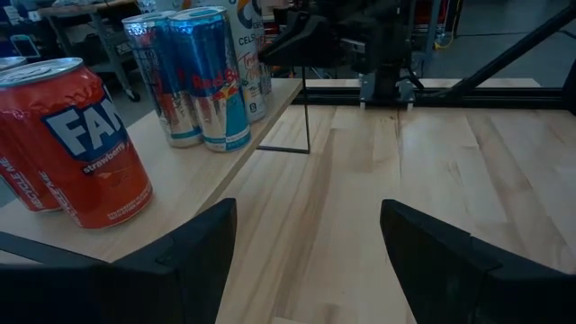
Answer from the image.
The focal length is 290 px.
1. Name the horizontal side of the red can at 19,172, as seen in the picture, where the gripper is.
Right
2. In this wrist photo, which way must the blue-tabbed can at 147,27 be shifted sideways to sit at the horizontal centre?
Right
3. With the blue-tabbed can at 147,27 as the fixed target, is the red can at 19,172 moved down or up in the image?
Up
